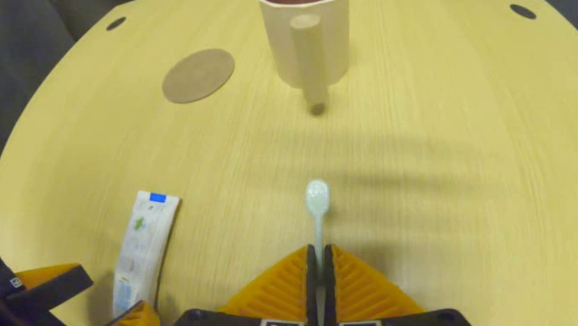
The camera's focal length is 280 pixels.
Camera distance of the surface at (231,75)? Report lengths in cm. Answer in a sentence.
The distance from the camera to the surface at (231,75) is 29.1 centimetres.
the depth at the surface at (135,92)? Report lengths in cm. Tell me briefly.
The surface at (135,92) sits 31.4 centimetres from the camera.
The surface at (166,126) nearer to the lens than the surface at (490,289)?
No
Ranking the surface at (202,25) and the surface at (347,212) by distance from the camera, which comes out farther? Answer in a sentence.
In terms of distance to the camera, between the surface at (202,25) and the surface at (347,212) the larger belongs to the surface at (202,25).
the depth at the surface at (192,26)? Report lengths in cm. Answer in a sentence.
In camera coordinates, the surface at (192,26) has a depth of 38.4 centimetres.
